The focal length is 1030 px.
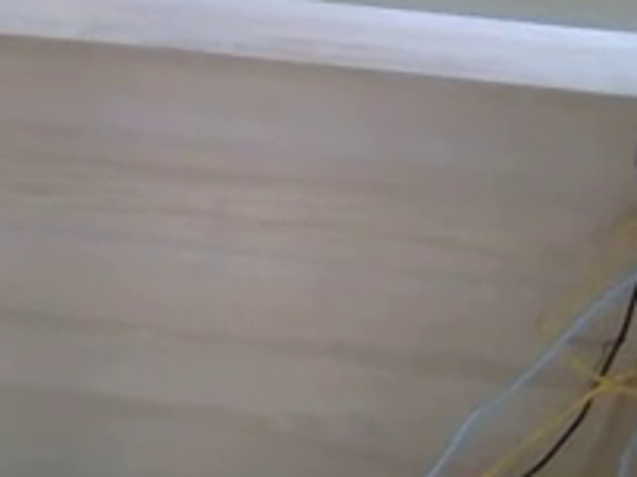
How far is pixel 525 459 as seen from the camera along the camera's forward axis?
103.0 cm

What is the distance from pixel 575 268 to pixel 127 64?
0.411m

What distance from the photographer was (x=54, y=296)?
35.48 inches

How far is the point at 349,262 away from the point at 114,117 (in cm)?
24.0

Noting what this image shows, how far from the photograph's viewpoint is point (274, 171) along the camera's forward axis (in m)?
0.818

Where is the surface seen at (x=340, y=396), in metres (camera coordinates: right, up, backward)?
(0.014, -0.150, -0.995)

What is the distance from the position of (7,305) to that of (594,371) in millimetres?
525

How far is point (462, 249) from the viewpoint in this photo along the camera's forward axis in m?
0.877

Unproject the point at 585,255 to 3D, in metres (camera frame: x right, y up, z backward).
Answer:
(0.214, -0.013, -0.884)

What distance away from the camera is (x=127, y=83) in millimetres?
760

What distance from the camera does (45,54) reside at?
742 mm

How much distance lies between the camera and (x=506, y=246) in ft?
2.873

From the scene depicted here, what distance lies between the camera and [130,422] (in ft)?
3.335

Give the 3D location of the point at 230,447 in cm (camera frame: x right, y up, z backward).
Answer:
(-9.4, -21.0, -104.3)

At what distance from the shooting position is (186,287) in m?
0.897
